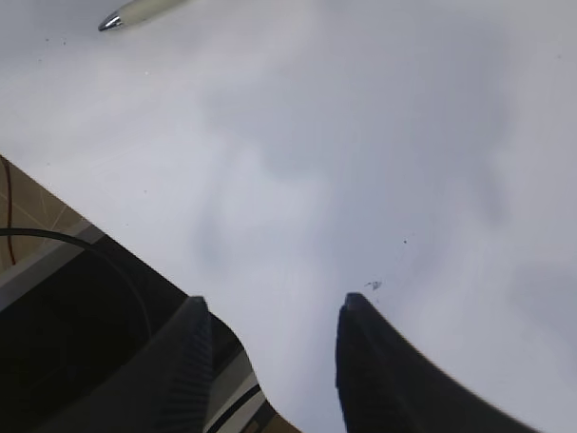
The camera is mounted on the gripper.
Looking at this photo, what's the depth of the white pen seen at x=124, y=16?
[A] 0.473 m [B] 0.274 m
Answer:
B
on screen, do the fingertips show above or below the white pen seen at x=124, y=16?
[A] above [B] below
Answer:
B
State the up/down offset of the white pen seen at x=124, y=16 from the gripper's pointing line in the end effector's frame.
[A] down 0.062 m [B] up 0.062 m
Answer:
B
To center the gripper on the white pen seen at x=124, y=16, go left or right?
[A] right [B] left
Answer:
B
